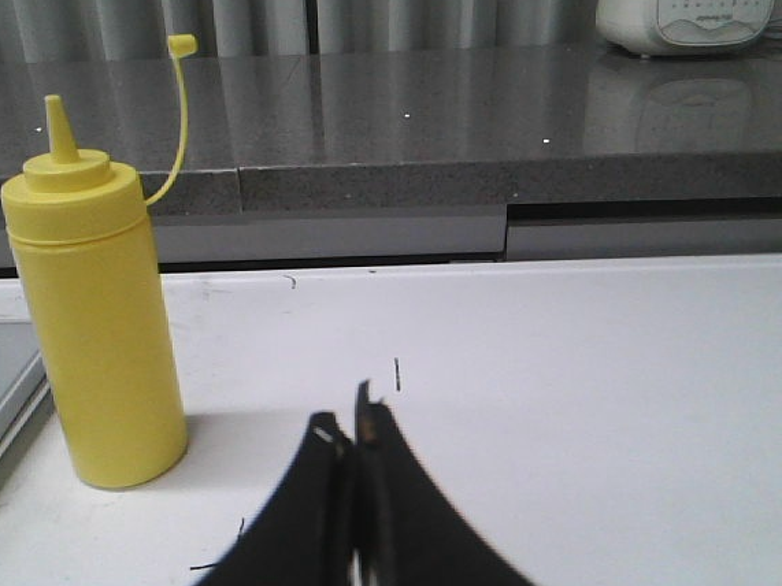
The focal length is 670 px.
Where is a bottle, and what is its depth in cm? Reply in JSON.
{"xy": [77, 217], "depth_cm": 29.8}
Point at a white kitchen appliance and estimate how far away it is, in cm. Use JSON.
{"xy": [659, 7], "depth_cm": 84.3}
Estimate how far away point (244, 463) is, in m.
0.38
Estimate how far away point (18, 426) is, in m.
0.39
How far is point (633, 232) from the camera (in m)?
0.59
